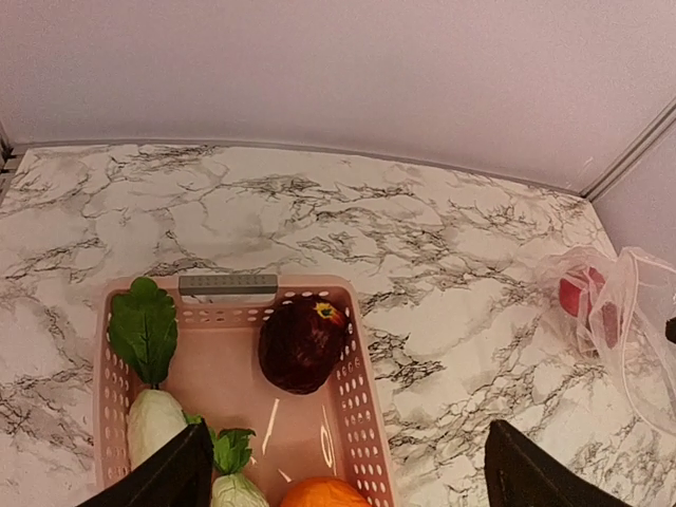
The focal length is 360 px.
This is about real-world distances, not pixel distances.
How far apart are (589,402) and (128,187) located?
0.700 m

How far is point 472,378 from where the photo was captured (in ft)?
1.259

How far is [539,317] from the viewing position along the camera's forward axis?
1.525ft

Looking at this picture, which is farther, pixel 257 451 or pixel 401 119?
pixel 401 119

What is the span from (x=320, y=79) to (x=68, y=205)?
358mm

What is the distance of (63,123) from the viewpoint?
374 millimetres

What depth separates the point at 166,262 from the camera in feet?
1.138

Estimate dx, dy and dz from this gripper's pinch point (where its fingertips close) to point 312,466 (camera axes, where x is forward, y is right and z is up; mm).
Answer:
(194, -31, -134)

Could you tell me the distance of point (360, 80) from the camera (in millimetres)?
436

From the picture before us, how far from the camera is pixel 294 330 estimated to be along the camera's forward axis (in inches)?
10.61

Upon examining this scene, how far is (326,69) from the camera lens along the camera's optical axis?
0.413 m

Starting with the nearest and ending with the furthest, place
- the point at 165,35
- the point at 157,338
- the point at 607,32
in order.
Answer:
the point at 157,338 < the point at 165,35 < the point at 607,32

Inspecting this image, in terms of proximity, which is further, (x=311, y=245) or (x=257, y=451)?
(x=311, y=245)

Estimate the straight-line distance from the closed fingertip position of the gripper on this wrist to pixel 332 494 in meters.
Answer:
0.187

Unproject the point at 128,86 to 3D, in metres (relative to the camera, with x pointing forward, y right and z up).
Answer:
(0.366, -0.280, 0.225)

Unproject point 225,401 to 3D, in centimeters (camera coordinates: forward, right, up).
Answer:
(29.4, -10.8, -12.8)

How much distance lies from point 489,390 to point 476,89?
419mm

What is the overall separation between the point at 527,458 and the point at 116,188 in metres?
0.462

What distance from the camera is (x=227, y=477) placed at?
229 mm

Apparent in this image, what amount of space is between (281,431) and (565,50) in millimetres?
622

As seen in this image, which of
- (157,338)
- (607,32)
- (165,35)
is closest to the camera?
(157,338)

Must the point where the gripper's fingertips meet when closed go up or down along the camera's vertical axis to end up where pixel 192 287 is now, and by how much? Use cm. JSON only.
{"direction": "up", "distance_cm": 3.2}

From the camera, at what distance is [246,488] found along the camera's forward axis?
8.92 inches

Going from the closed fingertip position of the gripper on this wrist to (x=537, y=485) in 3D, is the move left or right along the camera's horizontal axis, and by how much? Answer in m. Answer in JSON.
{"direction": "right", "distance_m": 0.042}

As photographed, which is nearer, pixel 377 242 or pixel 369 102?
pixel 377 242

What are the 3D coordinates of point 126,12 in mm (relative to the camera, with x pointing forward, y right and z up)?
(283, -247, 280)

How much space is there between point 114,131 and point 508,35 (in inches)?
22.35
